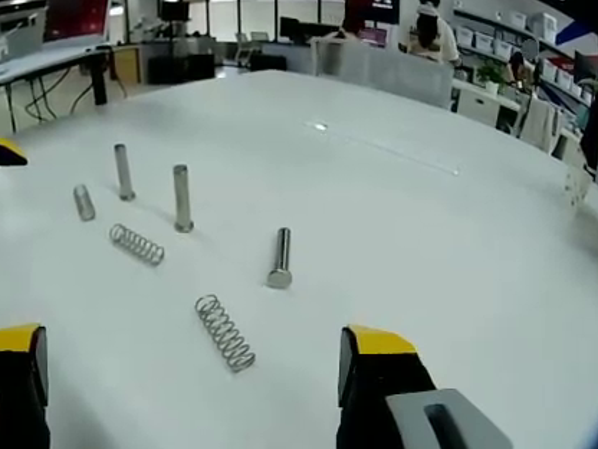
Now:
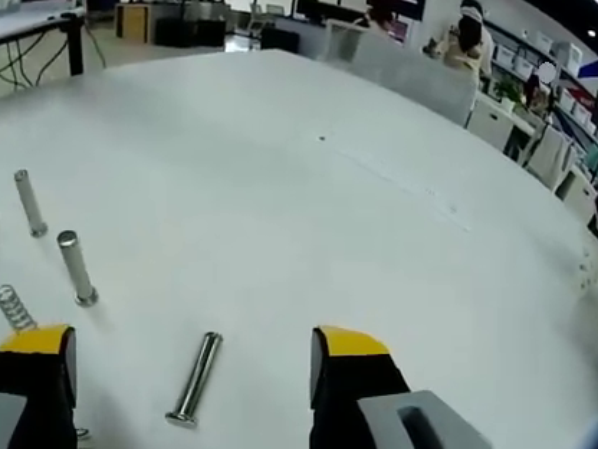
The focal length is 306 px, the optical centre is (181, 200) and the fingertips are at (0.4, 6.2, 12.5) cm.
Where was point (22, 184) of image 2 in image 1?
[119, 154]
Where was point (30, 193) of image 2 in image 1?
[126, 163]
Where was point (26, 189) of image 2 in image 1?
[123, 159]
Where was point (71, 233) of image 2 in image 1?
[180, 167]
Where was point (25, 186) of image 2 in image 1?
[122, 156]
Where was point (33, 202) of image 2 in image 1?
[127, 170]
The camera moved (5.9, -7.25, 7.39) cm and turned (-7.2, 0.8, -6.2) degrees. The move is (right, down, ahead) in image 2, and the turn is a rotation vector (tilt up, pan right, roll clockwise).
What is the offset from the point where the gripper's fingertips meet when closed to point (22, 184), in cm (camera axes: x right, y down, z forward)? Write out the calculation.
Same point in image 1: (119, 154)
Lens distortion: too large to triangulate
Depth ~ 20.0 cm
Right of the camera ~ -11.6 cm
Down from the camera ~ -1.1 cm
Offset = (right, down, depth) - fingertips = (-11.6, -1.1, 20.0) - (0.4, 6.2, 12.5) = (-12.0, -7.3, 7.5) cm
Between the fingers? no
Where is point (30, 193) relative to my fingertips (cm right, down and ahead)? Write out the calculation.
Same point in image 1: (126, 163)
Lens distortion: too large to triangulate
Depth ~ 21.0 cm
Right of the camera ~ -11.3 cm
Down from the camera ~ -0.5 cm
Offset = (right, down, depth) - fingertips = (-11.3, -0.5, 21.0) - (0.4, 6.2, 12.5) = (-11.7, -6.7, 8.5) cm
Between the fingers? no
